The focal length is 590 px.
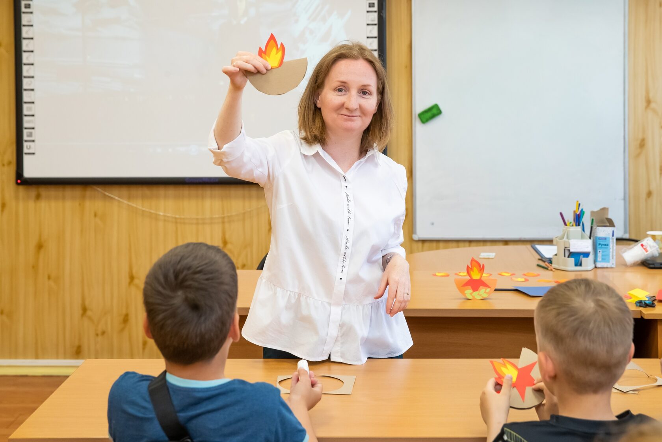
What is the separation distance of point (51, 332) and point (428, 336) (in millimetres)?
2607

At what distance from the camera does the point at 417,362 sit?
4.87ft

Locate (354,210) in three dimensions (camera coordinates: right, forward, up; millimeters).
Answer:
(58, 1440, 24)

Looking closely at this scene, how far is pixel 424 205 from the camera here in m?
3.54

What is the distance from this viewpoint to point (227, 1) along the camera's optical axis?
3.37 metres

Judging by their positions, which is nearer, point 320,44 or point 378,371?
point 378,371

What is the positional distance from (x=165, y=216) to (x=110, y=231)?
0.35m

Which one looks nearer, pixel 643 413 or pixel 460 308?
pixel 643 413

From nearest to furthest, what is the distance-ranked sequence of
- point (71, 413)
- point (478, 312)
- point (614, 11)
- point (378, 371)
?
1. point (71, 413)
2. point (378, 371)
3. point (478, 312)
4. point (614, 11)

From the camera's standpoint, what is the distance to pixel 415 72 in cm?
344

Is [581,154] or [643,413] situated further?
[581,154]

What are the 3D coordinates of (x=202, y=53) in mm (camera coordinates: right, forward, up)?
(-735, 3395, 958)

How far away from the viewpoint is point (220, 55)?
134 inches

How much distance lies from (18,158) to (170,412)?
3056 millimetres

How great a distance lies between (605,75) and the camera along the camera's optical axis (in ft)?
11.2

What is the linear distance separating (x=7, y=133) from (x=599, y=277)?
3262 mm

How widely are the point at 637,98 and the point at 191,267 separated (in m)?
3.29

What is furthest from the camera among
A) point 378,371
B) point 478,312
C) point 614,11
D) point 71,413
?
point 614,11

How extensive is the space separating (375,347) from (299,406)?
41 centimetres

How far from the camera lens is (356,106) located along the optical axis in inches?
57.7

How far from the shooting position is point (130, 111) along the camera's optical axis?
343 centimetres

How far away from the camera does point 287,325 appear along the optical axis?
1.42m

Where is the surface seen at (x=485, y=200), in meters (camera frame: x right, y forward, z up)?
(0.91, 3.51, 0.12)
